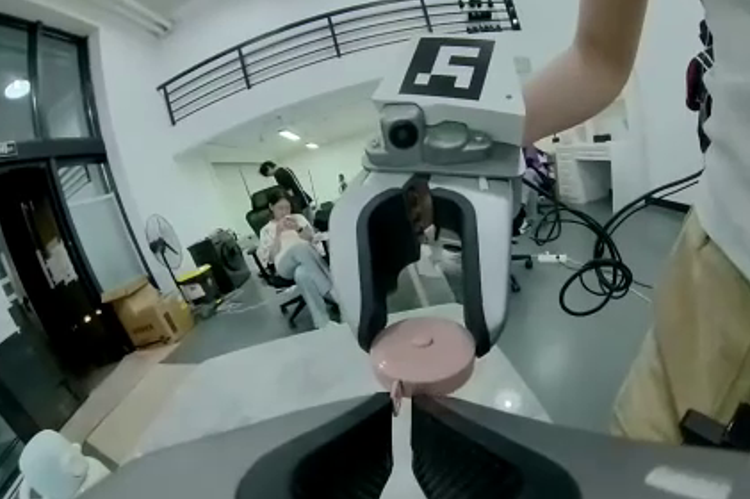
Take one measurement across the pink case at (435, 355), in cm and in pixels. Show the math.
Real size ≈ 4.6 cm
Edge pixels: (371, 359), (474, 354)
Size in the image = √((474 - 371)² + (359 - 354)²) = 103 px
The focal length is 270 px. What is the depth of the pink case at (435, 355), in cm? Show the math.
Depth = focal length · real size / size in the image = 270 · 4.6 / 103 = 12.1 cm
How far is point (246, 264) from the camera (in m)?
4.150
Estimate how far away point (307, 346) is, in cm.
50.4
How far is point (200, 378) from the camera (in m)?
0.470
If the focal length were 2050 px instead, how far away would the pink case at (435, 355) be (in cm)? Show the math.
Depth = focal length · real size / size in the image = 2050 · 4.6 / 103 = 91.6 cm
